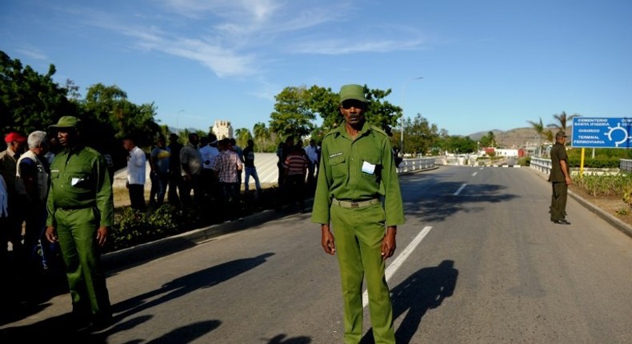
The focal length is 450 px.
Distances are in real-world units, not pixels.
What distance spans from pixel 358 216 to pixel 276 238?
5.34 metres

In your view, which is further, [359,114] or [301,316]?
[301,316]

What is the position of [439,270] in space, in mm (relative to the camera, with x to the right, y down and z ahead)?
(1675, 1339, 6043)

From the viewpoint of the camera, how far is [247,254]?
23.5 ft

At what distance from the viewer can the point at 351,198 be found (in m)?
3.36

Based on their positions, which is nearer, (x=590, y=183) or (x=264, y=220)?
(x=264, y=220)

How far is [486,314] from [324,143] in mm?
2528

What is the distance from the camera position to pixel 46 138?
5.78 m

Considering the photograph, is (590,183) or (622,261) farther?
(590,183)

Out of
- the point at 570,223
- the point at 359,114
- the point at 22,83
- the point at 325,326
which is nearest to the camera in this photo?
the point at 359,114

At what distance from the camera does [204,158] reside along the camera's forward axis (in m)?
12.0

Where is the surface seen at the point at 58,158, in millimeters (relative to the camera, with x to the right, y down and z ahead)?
(-2428, -132, 4195)

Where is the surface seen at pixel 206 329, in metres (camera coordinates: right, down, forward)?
(-1.02, 1.45, 4.12)

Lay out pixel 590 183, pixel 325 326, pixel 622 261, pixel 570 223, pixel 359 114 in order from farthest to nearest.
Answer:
1. pixel 590 183
2. pixel 570 223
3. pixel 622 261
4. pixel 325 326
5. pixel 359 114

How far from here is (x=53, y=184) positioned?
4.14 meters

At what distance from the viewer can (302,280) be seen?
564cm

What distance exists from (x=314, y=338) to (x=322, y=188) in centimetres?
138

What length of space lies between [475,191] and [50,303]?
1582cm

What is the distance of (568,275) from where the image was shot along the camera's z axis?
19.3 ft

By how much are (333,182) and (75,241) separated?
2.49m

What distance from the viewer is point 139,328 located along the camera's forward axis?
4176 millimetres

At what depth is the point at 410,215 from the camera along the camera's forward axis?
437 inches

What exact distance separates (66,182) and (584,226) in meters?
10.2
